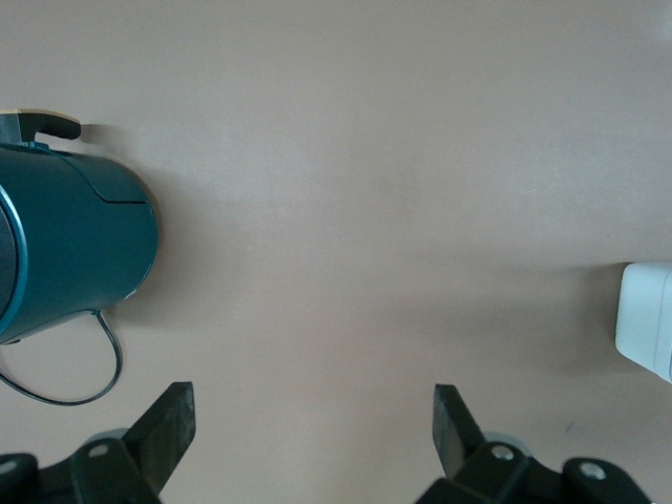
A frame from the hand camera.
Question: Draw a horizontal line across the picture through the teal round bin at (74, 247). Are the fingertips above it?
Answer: No

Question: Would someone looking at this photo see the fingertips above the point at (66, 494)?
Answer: Yes

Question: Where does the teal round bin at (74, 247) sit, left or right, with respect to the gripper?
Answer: Left

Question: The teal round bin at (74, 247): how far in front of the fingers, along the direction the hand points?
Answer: 9.7 inches

